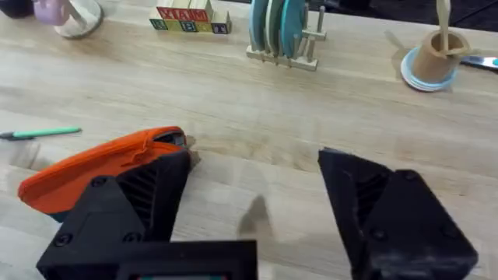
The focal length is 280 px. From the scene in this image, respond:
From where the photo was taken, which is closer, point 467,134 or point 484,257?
point 484,257

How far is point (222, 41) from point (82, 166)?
0.32 metres

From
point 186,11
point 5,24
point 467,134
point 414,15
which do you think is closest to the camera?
point 467,134

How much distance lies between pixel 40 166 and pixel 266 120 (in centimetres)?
38.2

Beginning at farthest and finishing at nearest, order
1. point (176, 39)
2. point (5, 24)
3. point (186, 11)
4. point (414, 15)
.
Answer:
point (414, 15) → point (5, 24) → point (176, 39) → point (186, 11)

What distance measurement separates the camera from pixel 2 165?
1.574ft

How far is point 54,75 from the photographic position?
1.771 ft

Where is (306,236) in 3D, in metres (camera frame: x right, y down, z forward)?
(0.075, 0.142, 0.401)

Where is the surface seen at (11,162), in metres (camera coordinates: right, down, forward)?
(-0.408, 0.045, 0.481)

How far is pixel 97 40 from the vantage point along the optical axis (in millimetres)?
563

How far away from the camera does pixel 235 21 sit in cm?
55.3

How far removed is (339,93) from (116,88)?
394 millimetres

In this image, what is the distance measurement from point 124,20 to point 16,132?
0.939ft

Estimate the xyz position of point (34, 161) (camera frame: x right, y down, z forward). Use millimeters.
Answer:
(-366, 43, 478)

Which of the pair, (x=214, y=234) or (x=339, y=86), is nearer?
(x=214, y=234)

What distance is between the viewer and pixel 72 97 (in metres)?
0.52

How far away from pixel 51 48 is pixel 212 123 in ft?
1.24

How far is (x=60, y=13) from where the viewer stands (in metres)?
0.51

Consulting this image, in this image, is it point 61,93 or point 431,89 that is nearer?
point 431,89

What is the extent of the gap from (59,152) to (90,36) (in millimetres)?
244

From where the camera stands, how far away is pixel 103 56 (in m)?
0.55

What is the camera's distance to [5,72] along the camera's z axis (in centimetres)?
55.2

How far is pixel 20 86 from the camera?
0.54 meters
